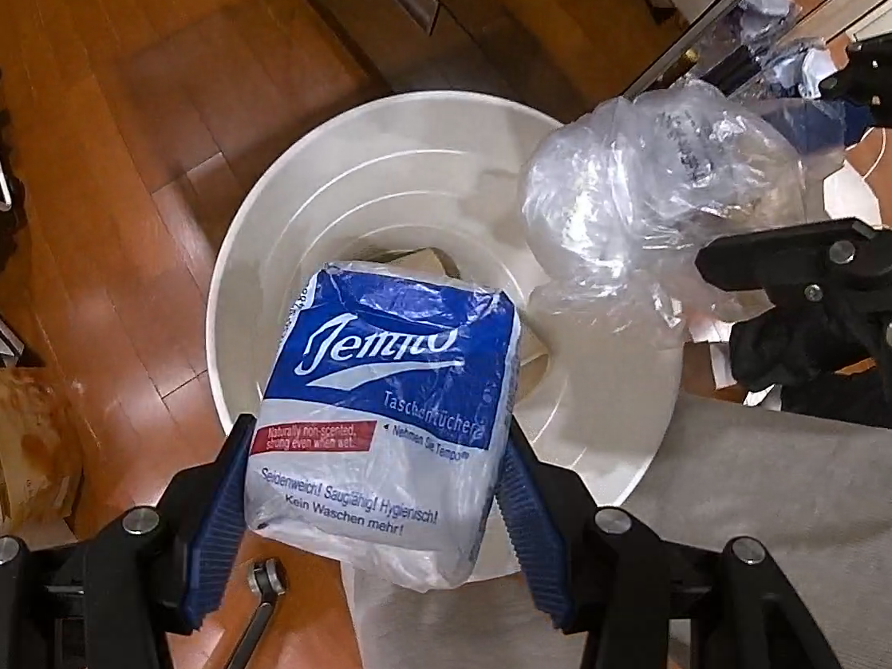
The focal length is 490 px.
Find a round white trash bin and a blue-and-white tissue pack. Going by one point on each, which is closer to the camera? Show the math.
Round white trash bin: pixel (411, 170), depth ≈ 32.8 cm
Blue-and-white tissue pack: pixel (384, 415), depth ≈ 9.9 cm
Compare the depths: 9.9 < 32.8
Answer: blue-and-white tissue pack
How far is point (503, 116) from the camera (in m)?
0.27
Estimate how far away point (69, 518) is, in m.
0.67
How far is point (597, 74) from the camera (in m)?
0.34
